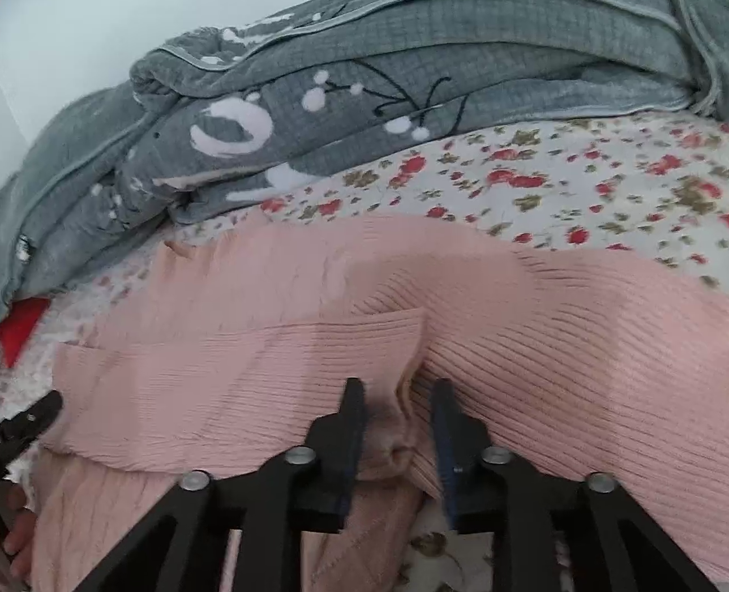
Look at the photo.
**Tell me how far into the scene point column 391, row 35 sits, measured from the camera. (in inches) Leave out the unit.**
8.9

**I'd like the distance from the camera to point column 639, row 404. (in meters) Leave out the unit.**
0.080

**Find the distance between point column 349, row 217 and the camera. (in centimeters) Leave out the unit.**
23.5

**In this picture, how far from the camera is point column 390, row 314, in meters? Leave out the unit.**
0.148

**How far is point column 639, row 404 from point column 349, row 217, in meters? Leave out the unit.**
0.202

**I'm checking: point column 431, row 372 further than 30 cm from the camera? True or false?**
False.

